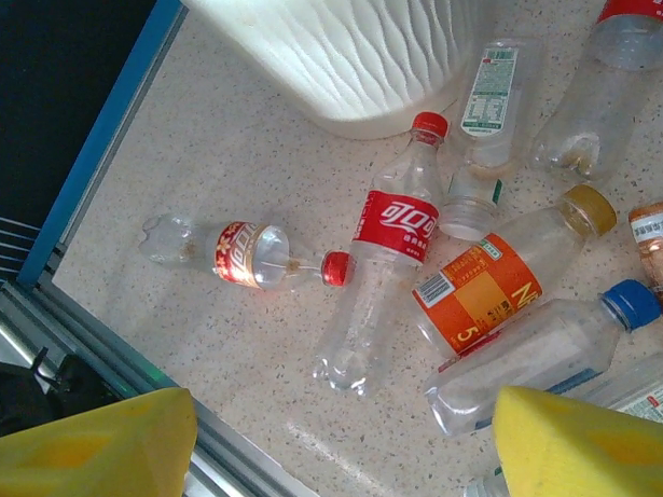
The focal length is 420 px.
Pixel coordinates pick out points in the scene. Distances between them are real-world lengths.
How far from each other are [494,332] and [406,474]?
0.457 feet

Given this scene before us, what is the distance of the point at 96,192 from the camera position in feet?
1.993

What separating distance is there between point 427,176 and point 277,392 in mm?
243

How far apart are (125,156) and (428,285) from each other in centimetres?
48.8

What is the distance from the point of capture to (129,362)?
1.643 ft

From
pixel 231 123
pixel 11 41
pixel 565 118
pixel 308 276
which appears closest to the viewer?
pixel 565 118

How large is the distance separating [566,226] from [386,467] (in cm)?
23.4

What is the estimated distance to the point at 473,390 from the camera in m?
0.283

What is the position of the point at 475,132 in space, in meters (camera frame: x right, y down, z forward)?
(0.111, -0.090, 0.323)

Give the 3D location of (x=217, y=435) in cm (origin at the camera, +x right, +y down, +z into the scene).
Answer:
(-11.6, 18.9, 42.4)

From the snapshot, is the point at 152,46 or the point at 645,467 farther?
the point at 152,46

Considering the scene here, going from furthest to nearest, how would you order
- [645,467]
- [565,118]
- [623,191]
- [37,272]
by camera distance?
[37,272], [623,191], [565,118], [645,467]

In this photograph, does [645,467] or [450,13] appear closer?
[645,467]

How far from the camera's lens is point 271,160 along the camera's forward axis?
18.90 inches

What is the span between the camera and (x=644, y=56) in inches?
11.57

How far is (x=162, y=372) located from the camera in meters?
0.474

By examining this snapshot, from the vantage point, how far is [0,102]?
0.570 meters

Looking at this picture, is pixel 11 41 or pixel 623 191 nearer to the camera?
pixel 623 191

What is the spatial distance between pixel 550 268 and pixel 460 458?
160mm

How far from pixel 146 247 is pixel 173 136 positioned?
0.597 ft

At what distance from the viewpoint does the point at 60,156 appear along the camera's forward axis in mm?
651

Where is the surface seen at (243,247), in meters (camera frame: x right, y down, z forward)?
(-0.080, -0.001, 0.386)

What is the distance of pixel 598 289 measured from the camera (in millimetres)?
312
